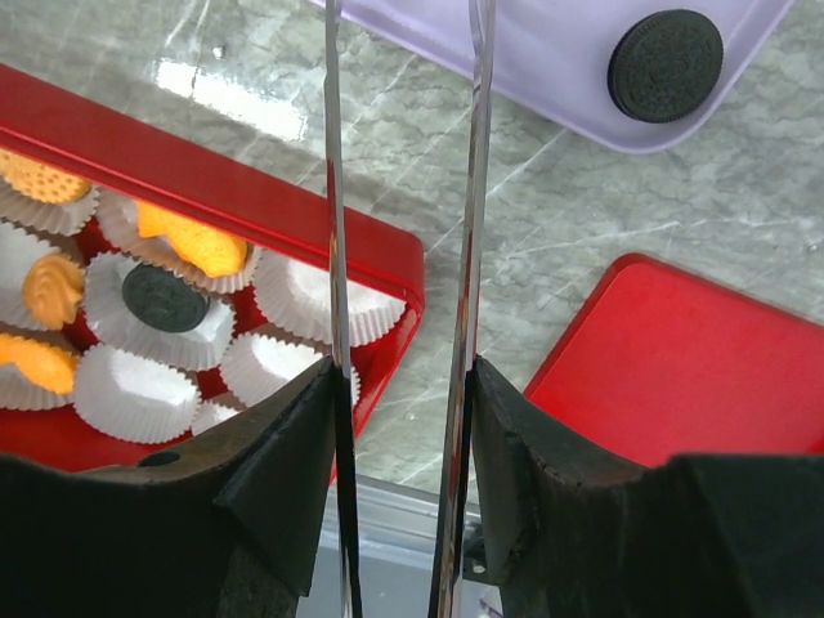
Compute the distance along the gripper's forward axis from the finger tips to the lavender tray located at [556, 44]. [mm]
152 mm
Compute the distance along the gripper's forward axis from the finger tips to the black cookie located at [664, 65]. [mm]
139 mm
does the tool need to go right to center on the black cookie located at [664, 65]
yes
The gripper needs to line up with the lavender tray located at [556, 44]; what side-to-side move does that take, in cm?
6.4 cm right
